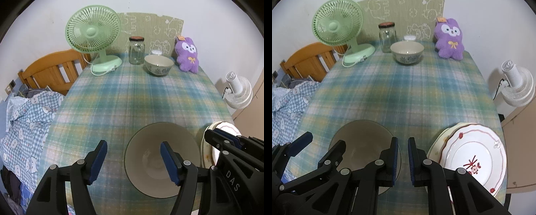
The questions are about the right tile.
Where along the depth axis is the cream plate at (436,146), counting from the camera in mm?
198 mm.
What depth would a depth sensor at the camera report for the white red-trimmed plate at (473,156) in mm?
191 mm.
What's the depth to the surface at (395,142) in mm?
106 mm.
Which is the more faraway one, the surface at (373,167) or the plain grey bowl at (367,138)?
The plain grey bowl at (367,138).
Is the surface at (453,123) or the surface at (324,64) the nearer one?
The surface at (453,123).
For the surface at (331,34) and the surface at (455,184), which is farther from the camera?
The surface at (331,34).
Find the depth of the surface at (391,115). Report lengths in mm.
287 mm.
